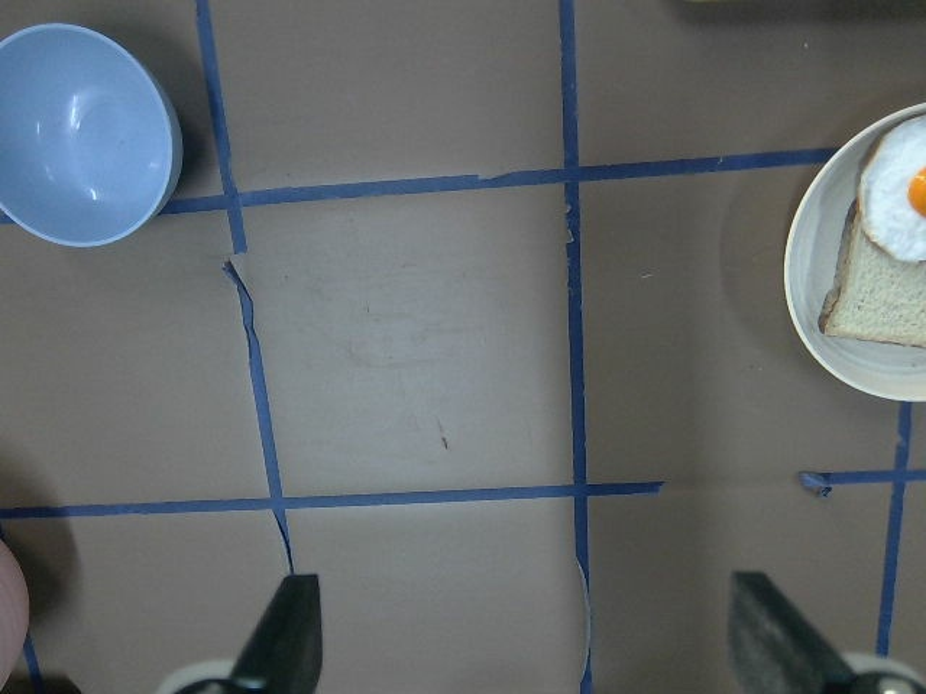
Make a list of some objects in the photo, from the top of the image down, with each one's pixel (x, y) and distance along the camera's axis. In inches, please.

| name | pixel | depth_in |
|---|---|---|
| light blue bowl | [91, 143] | 18.1 |
| fried egg | [893, 181] | 16.8 |
| bread slice | [877, 297] | 17.8 |
| white plate | [893, 372] | 18.5 |
| pink object | [13, 592] | 20.7 |

